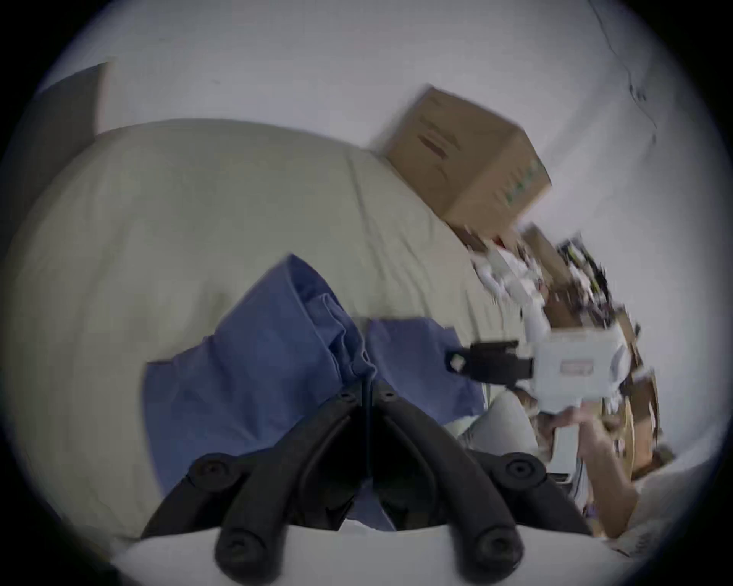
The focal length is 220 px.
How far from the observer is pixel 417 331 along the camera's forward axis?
0.336 m

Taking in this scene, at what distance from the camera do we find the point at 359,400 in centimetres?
8.9

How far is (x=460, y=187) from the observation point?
69.9cm

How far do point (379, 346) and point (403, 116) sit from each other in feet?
3.903

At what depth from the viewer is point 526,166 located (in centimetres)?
62.9

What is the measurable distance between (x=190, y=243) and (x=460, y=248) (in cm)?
75.1

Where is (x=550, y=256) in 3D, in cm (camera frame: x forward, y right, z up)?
(123.2, 137.5, 28.1)

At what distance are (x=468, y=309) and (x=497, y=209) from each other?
0.658 meters

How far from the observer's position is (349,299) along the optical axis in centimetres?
33.3

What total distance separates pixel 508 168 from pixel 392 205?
504 millimetres

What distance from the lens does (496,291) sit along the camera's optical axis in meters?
0.622

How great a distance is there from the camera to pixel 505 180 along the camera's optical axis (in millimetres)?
675

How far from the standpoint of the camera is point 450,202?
741mm

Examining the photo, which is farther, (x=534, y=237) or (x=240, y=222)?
(x=534, y=237)

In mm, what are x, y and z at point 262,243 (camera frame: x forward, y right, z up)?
(318, -167, 81)

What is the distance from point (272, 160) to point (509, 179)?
867mm

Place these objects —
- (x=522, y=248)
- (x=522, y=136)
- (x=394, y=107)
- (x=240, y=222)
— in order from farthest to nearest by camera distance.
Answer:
(x=522, y=248)
(x=394, y=107)
(x=522, y=136)
(x=240, y=222)

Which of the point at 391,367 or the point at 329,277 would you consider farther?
the point at 329,277

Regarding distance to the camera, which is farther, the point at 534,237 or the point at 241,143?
the point at 534,237

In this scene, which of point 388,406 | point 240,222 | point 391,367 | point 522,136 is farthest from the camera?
point 522,136

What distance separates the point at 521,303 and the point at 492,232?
50.0 centimetres

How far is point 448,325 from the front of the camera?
1.334 feet

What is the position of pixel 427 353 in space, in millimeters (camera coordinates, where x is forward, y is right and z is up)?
(315, 92, -90)
